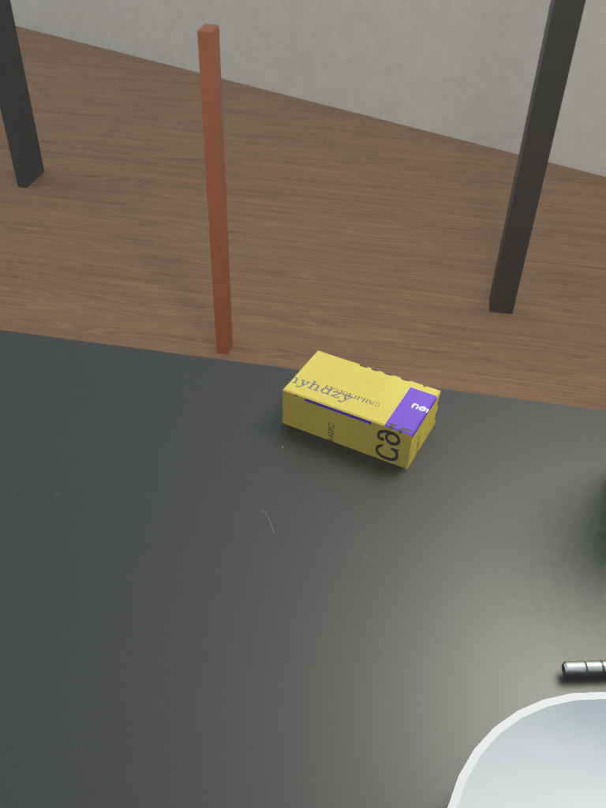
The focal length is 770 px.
The range from the camera to the box at (360, 408) is 44 cm.
The z-distance from the camera to point (163, 245) is 255 cm.
The distance between the lens and point (84, 327) is 218 cm.
The camera is separated from point (518, 712) by 30 cm.
Of point (323, 217) and point (360, 422), the one with the larger depth is point (323, 217).
The z-distance from the camera to point (350, 337) is 217 cm.
